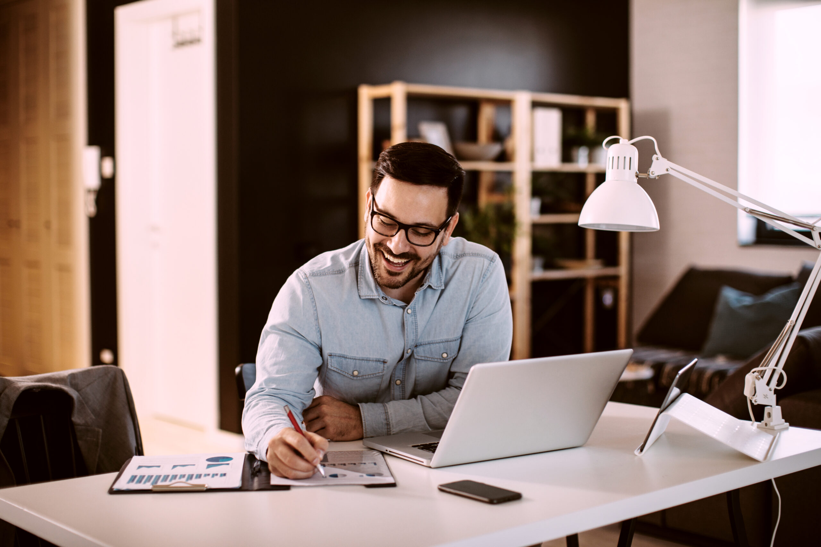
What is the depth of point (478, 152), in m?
5.086
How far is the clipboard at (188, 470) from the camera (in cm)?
140.9
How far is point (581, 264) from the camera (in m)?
5.793
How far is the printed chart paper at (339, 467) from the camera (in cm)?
148.7
